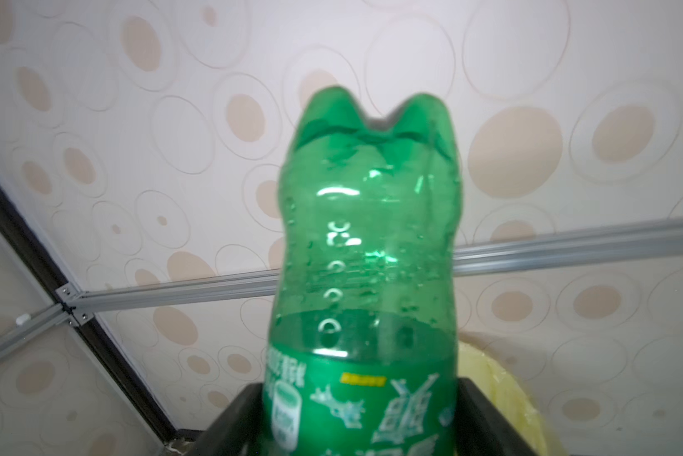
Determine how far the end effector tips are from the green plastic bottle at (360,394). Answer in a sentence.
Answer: Distance from the claw tips to the green plastic bottle at (360,394) is estimated at 1.2 inches.
